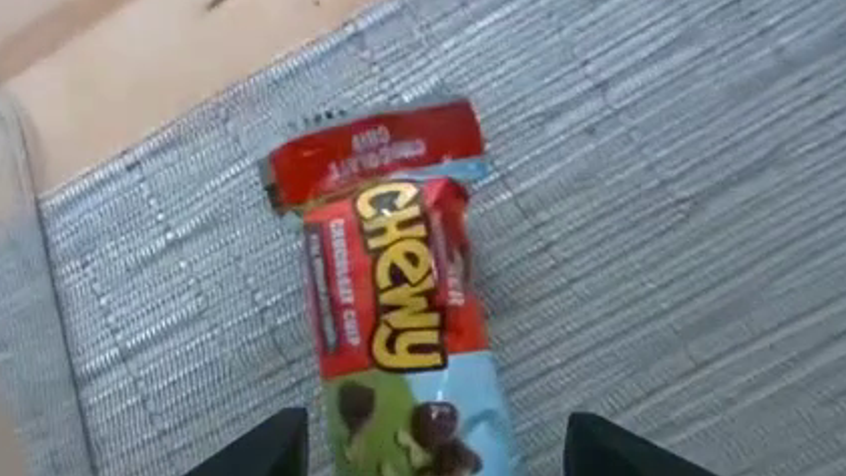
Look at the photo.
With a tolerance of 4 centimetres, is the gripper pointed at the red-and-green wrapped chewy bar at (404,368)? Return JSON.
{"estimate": true}
